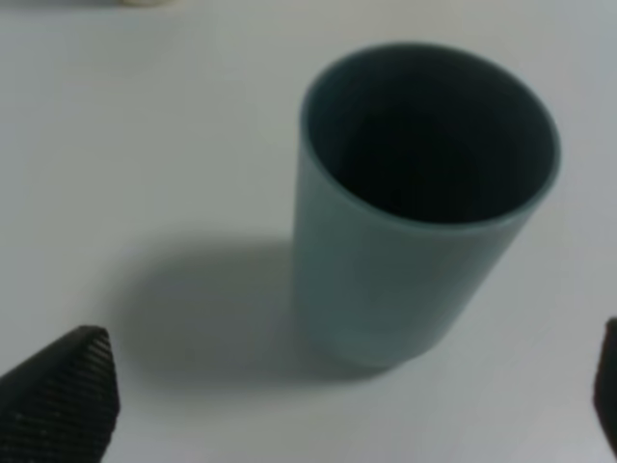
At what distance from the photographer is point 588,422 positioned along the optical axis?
0.249m

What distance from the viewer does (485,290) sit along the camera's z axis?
0.279m

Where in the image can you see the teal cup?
(414,212)
